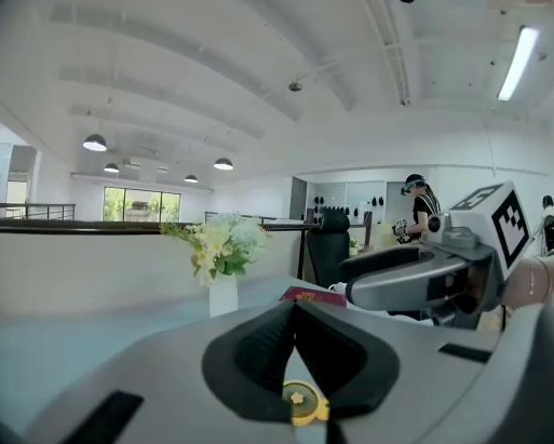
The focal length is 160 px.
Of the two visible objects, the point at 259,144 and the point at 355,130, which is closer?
the point at 355,130

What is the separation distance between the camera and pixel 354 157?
2935 millimetres

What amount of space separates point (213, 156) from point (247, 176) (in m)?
1.695

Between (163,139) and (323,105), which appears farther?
(163,139)

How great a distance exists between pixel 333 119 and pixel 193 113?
3412mm

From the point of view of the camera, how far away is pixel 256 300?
0.582m

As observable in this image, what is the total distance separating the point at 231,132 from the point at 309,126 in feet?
7.509

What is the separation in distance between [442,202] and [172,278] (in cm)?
343.2

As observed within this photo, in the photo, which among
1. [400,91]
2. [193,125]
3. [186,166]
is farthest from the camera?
[186,166]

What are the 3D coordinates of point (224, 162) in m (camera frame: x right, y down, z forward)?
(-1.330, -1.471, 3.856)

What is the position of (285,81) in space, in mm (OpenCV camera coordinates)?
(117, -2719, 2562)

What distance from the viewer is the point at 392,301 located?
0.094 meters

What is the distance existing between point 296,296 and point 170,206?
19.972ft

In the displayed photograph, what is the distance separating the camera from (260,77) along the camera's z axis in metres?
2.532

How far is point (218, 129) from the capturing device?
4.197 m

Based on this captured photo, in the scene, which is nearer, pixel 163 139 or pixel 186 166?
pixel 163 139

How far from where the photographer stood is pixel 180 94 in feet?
9.367

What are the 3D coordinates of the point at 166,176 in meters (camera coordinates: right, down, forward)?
(-3.916, -1.580, 5.137)

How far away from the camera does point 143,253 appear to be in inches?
17.21

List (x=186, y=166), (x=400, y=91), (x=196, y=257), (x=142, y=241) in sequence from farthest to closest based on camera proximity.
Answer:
(x=186, y=166) → (x=400, y=91) → (x=142, y=241) → (x=196, y=257)

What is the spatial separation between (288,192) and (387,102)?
10.684 feet

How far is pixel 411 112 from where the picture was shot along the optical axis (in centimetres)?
212.4

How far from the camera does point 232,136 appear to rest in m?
4.627
